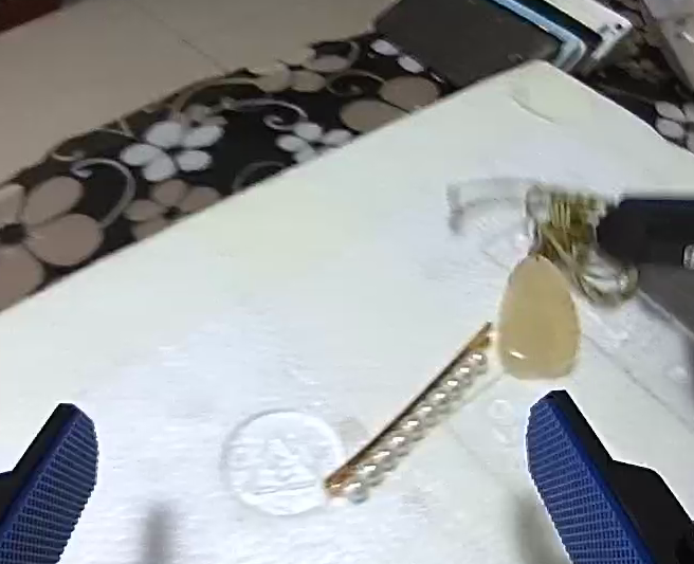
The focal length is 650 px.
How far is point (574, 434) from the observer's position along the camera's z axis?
0.10 meters

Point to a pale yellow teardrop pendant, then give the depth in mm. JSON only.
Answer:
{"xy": [542, 326], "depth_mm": 177}

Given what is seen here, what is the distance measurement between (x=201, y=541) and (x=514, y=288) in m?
0.11

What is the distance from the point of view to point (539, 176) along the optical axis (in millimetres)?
233

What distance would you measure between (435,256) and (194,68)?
1.18m

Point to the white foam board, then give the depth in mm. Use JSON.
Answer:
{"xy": [212, 303], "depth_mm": 188}

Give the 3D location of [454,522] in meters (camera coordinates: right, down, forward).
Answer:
(0.026, 0.058, 0.148)

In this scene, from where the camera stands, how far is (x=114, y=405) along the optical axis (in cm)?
16.4

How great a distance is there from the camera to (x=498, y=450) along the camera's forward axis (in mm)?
161

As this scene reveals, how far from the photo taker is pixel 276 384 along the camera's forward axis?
172 mm

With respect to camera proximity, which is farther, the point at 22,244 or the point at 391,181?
the point at 22,244

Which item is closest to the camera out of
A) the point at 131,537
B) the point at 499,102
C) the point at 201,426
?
the point at 131,537

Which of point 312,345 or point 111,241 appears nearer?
point 312,345

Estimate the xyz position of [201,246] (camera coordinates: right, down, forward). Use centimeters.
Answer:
(-4.6, -1.1, 20.3)

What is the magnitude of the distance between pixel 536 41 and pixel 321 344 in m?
0.33

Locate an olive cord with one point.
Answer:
(577,234)

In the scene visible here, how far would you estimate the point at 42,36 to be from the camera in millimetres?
1330

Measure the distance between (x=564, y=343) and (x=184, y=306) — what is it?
11.0 centimetres

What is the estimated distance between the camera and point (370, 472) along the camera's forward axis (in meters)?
0.16

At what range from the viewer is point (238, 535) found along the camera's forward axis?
0.14 metres
